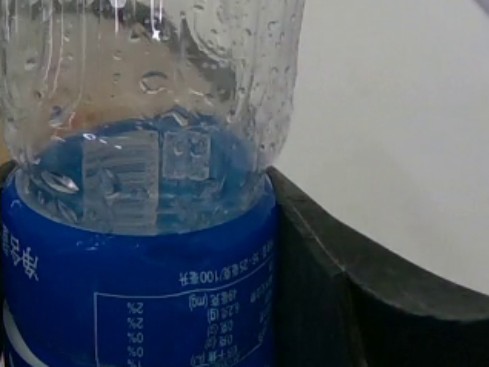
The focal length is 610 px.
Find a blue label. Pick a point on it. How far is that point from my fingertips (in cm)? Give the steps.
Where the fingertips would meet: at (139, 179), depth ≈ 14.9 cm
Blue label: at (140, 335), depth ≈ 10.3 cm
Ahead = object depth − fingertip depth = 10.3 − 14.9 = -4.6 cm
Right of the fingertips ≈ 0.2 cm
Down from the fingertips ≈ 2.1 cm
Total distance = √(ahead² + right² + down²) = √((-4.6)² + 0.2² + 2.1²) = 5.1 cm
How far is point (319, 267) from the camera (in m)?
0.086
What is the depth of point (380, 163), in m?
0.500
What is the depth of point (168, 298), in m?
0.102
